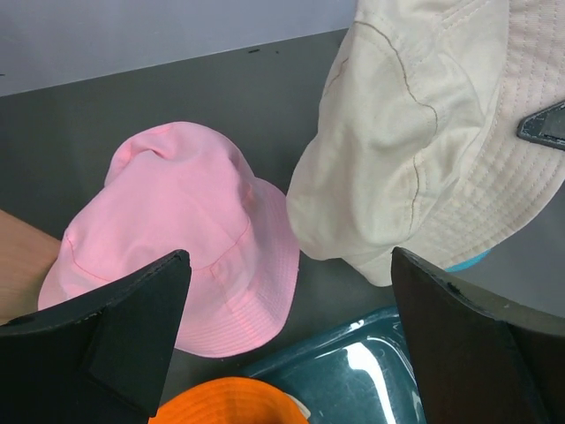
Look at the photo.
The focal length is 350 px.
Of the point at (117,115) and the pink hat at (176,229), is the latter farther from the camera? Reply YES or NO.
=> NO
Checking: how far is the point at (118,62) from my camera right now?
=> Roughly 54.4cm.
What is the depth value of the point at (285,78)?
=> Approximately 60.3cm.
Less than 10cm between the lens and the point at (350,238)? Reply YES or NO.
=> NO
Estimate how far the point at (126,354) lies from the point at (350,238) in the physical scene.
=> Close to 14.2cm.
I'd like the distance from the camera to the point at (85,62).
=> Its depth is about 52.2cm.
